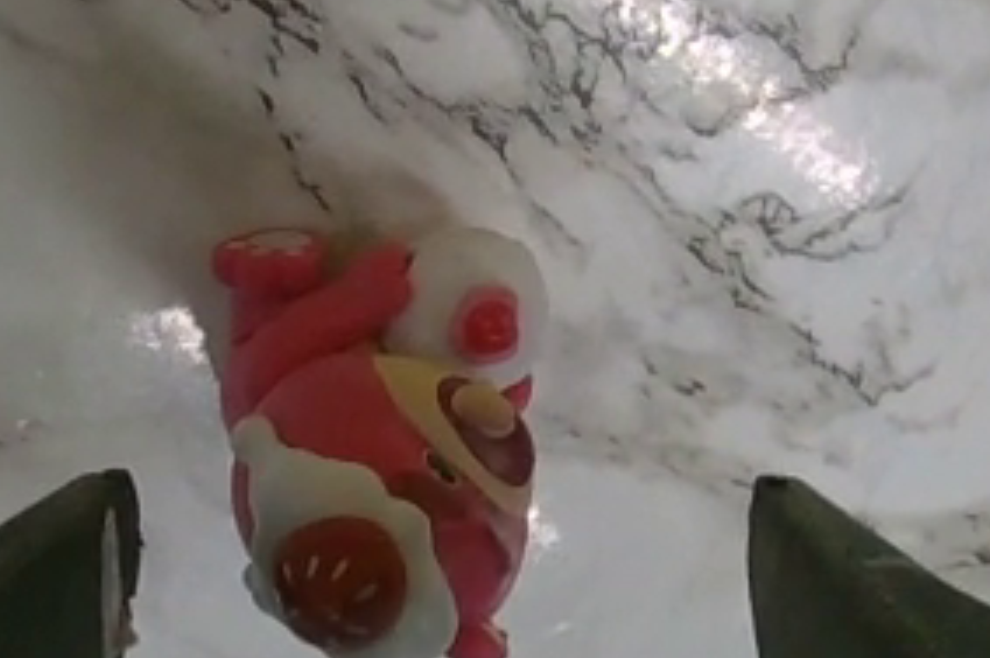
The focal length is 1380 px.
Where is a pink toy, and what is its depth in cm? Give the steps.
Pixel: (379, 376)
Opposite edges: (235, 453), (533, 448)
Size in the image = sqrt((533 - 235)^2 + (453 - 448)^2) = 298 px
Real size: about 3.4 cm
Depth = focal length * real size / size in the image = 1380 * 3.4 / 298 = 15.7 cm
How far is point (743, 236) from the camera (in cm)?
20.5
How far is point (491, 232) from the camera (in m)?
0.178
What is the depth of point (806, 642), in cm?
11.5
